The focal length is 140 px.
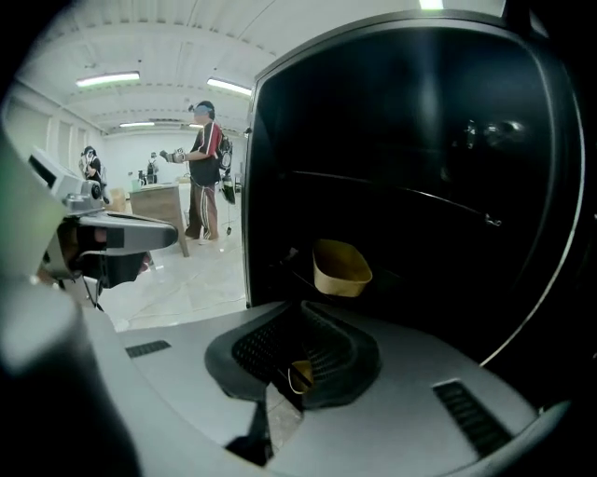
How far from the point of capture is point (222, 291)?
3.348 ft

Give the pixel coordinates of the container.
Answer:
(342,268)

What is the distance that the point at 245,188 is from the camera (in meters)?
0.226

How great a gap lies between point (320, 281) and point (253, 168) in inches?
9.18

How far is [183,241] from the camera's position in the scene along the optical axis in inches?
47.41

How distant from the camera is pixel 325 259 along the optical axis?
0.384 meters

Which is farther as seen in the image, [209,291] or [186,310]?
[209,291]

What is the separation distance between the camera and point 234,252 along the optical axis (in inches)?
61.56

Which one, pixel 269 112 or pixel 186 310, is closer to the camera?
pixel 269 112

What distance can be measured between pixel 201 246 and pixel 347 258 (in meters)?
1.750

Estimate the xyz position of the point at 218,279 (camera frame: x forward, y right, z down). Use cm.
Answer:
(112.1, -71.4, 38.3)

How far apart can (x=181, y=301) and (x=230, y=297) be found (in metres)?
0.385

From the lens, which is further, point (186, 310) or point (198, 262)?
point (198, 262)

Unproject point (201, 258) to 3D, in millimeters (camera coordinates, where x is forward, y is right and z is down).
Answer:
(1329, -1045, 234)

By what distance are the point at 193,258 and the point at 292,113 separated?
1624 mm

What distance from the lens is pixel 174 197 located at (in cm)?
101.6

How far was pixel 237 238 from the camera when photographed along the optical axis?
6.189 feet

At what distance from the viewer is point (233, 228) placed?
7.074 ft
